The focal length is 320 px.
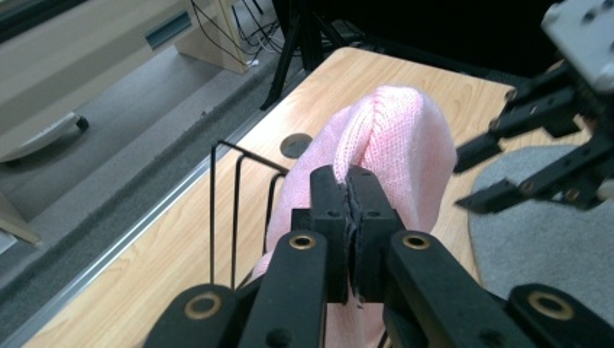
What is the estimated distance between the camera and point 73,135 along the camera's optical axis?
153.6 cm

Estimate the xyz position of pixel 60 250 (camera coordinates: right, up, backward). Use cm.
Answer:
(-90.1, -27.6, -113.5)

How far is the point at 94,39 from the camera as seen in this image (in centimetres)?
107.7

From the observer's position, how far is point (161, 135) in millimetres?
1438

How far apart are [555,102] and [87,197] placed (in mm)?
1511

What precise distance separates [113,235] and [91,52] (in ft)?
2.129

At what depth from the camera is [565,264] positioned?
30.1 centimetres

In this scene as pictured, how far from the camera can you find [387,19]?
55.25 inches

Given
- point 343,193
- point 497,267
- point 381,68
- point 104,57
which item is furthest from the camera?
point 104,57

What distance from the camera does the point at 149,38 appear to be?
4.001ft

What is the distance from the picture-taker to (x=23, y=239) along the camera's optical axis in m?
1.135

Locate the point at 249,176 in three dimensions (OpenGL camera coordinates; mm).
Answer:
(-79, -3, -432)

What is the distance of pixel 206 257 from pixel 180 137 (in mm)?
1168

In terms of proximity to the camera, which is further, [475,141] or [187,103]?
[187,103]

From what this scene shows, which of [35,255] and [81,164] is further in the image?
[81,164]

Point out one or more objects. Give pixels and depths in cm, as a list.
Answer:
- pink knit (391,137): 10.0 cm

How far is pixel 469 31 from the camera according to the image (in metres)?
1.220

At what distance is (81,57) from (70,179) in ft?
1.870
